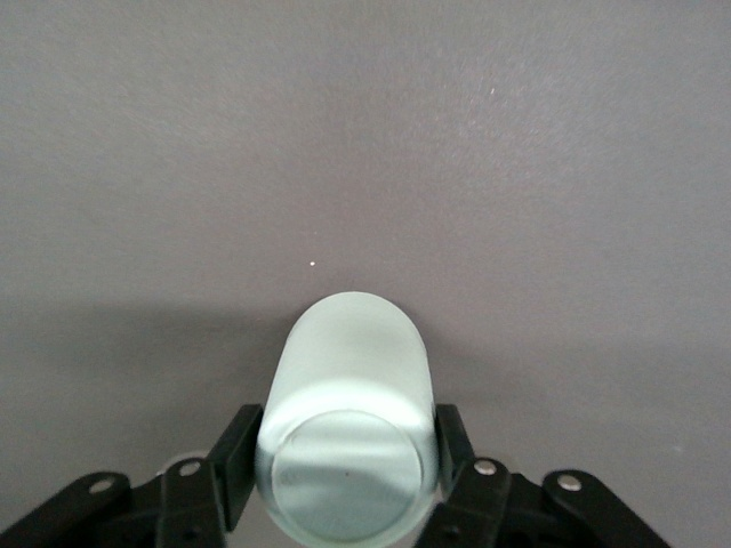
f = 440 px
1. Can you tell me which is farther away, the spot at pixel column 303, row 191 or the spot at pixel column 298, row 518?
spot at pixel column 303, row 191
2. What's the camera depth reading for the spot at pixel column 475, row 143 (mm)? A rough figure will do. Digits only.
214
3. How far would I have to move to get from the spot at pixel column 620, row 446 to the spot at pixel column 303, row 191 in a straight line (mm)? A rough figure will do. Digits only.
213
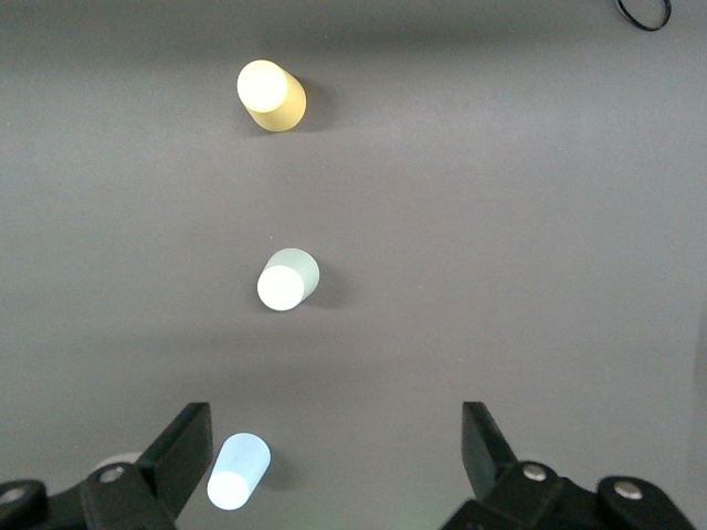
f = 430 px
4. What's the camera depth reading for the spot at pixel column 628, row 274 (mm)? A rough figure will do. Digits only.
581
5. How far would I have to move to get from the spot at pixel column 322, row 34 to the spot at pixel column 37, row 209 in a straight line (mm)? A rough figure will do. Digits only.
459
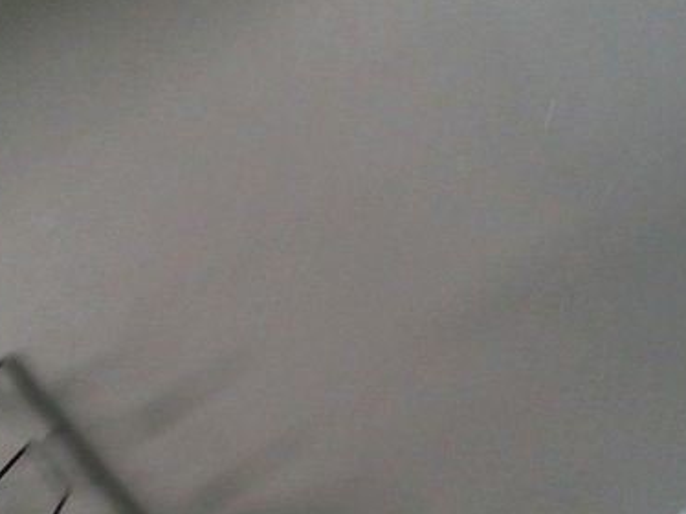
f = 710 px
6. What's the camera depth reading for the spot at pixel column 199, row 380 (mm)? A rough figure will do. Digits only.
457
7. How far would I have to move to get from the spot at pixel column 199, row 380 to the spot at pixel column 657, row 397 in a straight line (mm)? A rough figure will do. Digits only.
315
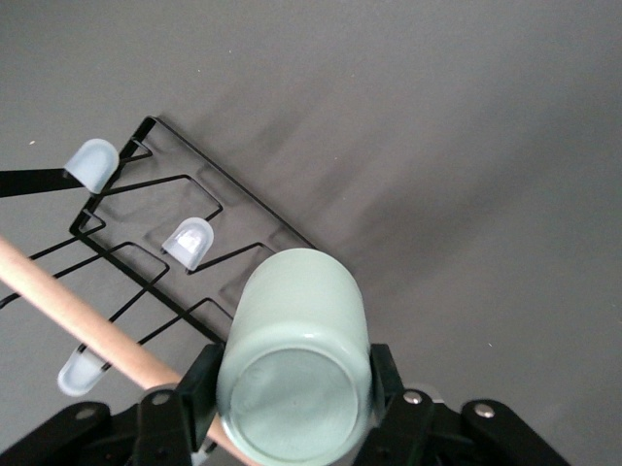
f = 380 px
8. What's the camera depth reading for the spot at pixel column 228, row 422 (mm)? A rough figure will do. Digits only.
132
9. How far would I have to move to get from the spot at pixel column 182, row 251 to the spot at pixel column 228, row 422 in a straight line (mm)? A rough figure will do. Digits only.
92
